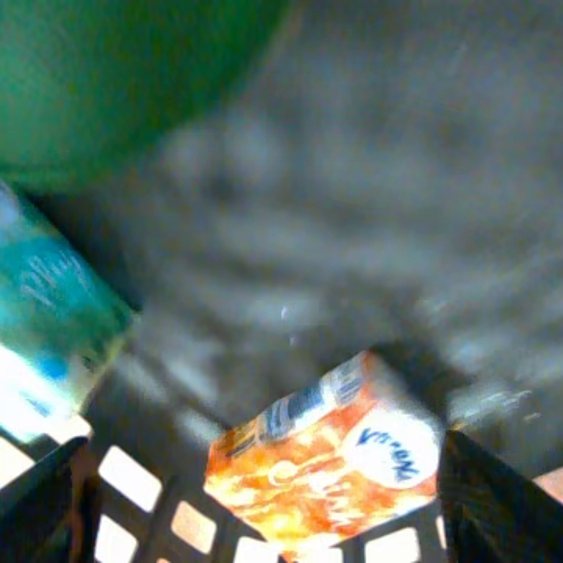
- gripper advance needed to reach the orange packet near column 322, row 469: 4.7 centimeters.
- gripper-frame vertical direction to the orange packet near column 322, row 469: Down.
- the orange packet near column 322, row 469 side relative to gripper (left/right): Right.
